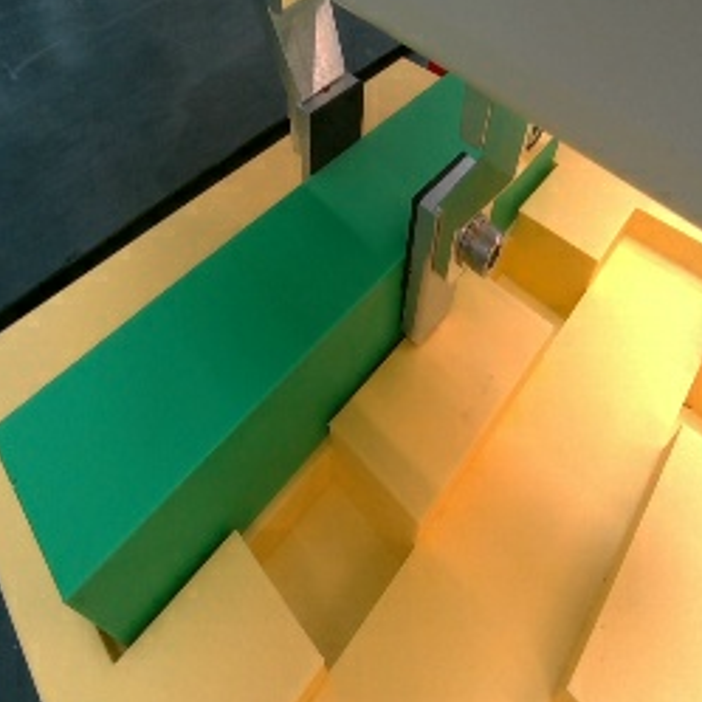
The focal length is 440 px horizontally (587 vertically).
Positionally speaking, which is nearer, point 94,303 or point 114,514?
point 114,514

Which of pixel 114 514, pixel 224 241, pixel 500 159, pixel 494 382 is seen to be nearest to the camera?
pixel 114 514

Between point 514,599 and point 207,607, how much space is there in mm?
76

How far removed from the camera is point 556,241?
167 millimetres

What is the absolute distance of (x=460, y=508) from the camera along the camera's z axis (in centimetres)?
12.4

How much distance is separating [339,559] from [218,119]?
22.3 centimetres

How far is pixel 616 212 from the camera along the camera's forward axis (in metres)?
0.17

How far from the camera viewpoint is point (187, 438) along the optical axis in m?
0.09

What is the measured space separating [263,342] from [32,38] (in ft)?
0.73

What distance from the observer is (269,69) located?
0.29 m

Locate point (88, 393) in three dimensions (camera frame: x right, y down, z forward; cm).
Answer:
(-5.7, 0.7, 9.5)

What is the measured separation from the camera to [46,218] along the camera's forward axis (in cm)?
22.5

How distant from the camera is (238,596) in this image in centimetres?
10.3

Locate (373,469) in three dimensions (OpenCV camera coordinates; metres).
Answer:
(0.006, 0.024, 0.120)

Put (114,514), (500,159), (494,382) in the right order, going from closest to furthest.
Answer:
1. (114,514)
2. (500,159)
3. (494,382)

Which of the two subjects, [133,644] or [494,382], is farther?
[494,382]

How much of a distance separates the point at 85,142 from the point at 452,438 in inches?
9.03

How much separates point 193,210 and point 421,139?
0.299 ft

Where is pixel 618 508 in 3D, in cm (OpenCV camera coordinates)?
(7.5, 3.3, 12.4)

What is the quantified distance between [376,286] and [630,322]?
0.335 ft

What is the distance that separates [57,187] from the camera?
8.99 inches

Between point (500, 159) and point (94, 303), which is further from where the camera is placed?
point (94, 303)

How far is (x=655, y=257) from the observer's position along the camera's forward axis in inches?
6.83
